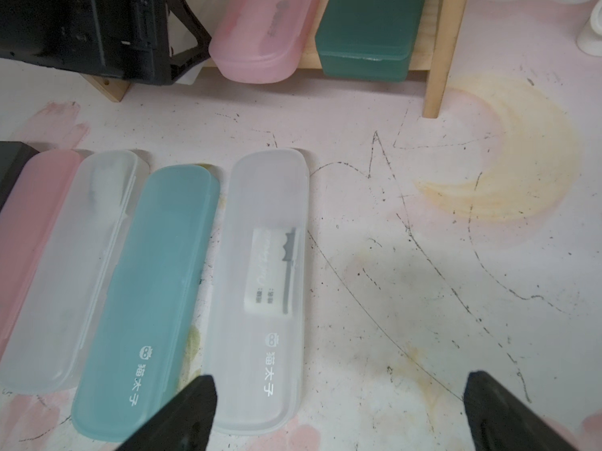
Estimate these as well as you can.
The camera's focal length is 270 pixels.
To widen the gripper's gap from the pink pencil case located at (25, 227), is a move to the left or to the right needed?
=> Right
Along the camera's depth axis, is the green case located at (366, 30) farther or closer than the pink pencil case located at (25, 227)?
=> Closer
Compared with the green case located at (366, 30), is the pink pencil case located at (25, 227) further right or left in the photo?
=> Left
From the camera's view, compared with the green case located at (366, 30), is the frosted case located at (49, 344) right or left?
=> Left
